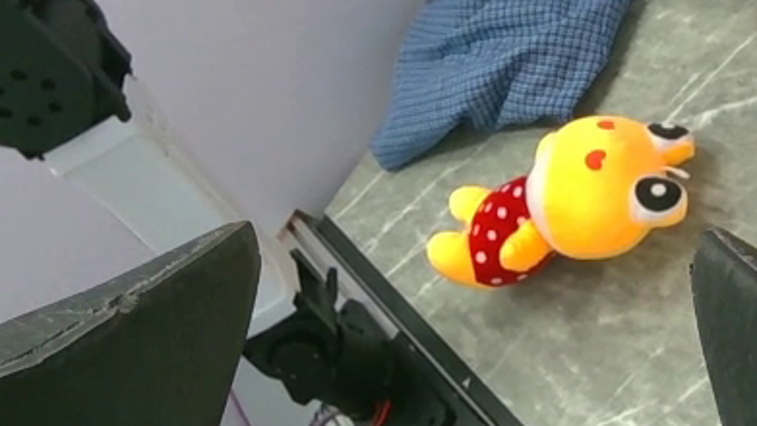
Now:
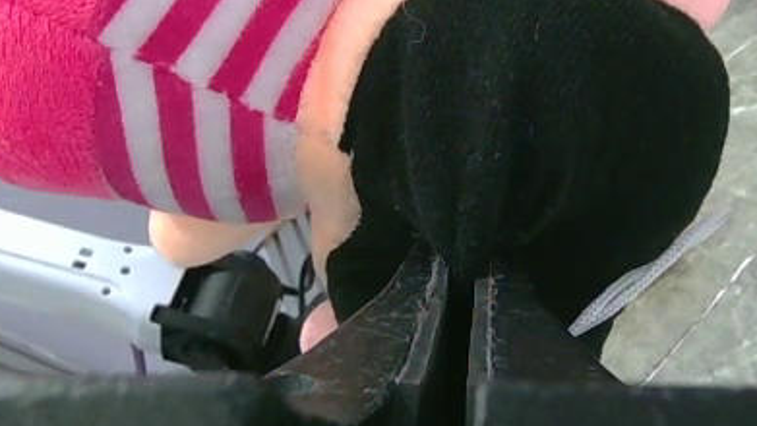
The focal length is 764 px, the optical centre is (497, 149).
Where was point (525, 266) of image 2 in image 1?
moved
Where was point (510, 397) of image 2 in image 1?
on the gripper
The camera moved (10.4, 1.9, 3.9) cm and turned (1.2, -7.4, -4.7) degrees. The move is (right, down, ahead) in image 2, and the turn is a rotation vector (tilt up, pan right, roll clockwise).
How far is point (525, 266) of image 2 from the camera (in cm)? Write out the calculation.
Same point in image 1: it moved, so can't triangulate
Depth by eye ≈ 12.5 cm
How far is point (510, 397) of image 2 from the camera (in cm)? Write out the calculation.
Same point in image 1: it moves with the camera, so can't triangulate
Depth by eye ≈ 3.4 cm
